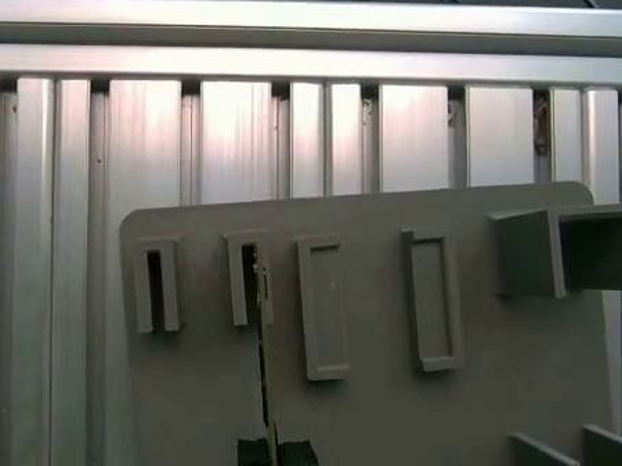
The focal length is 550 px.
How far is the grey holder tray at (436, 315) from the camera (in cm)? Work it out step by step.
Real size ~ 20.5 cm
Opposite edges: (133, 396), (606, 365)
Apparent size = sqrt((606 - 133)**2 + (396 - 365)**2) = 474 px
Depth = focal length * real size / apparent size = 550 * 20.5 / 474 = 23.8 cm
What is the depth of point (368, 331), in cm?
23.1
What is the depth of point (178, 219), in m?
0.230
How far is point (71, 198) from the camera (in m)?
0.238
